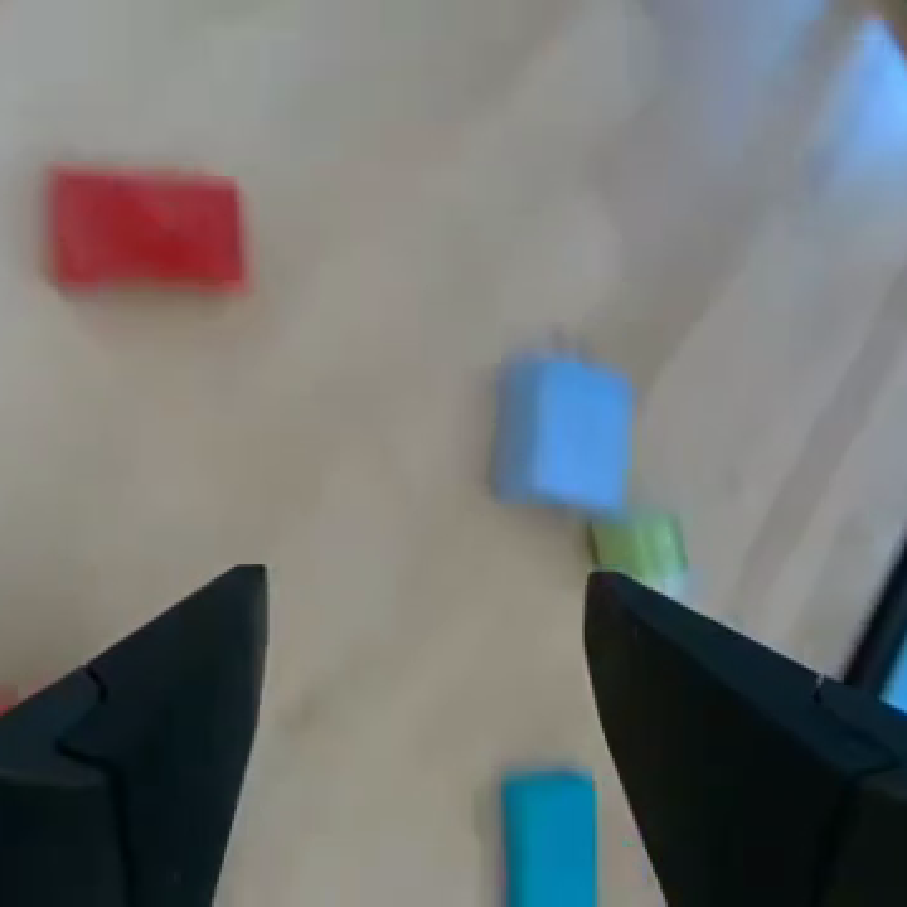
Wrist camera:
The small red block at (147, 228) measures 0.03 m across.
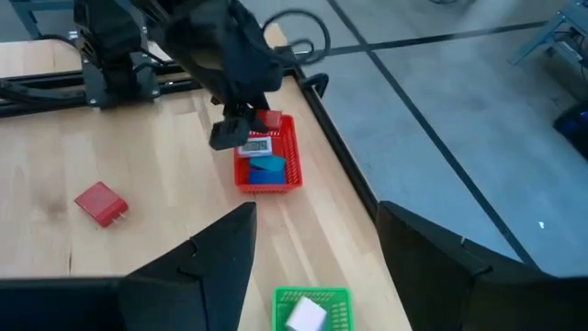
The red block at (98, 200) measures 0.06 m across.
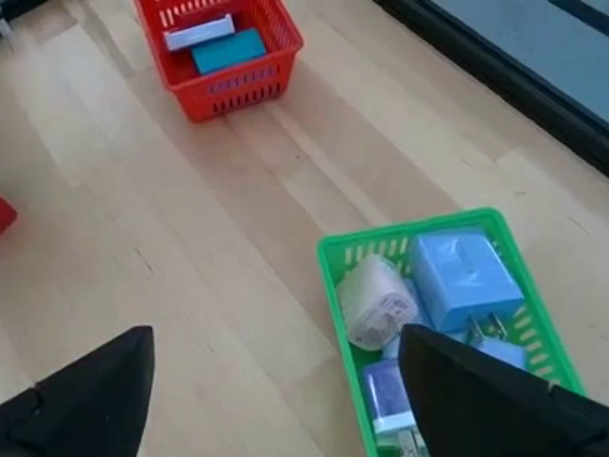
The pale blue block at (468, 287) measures 0.05 m across.
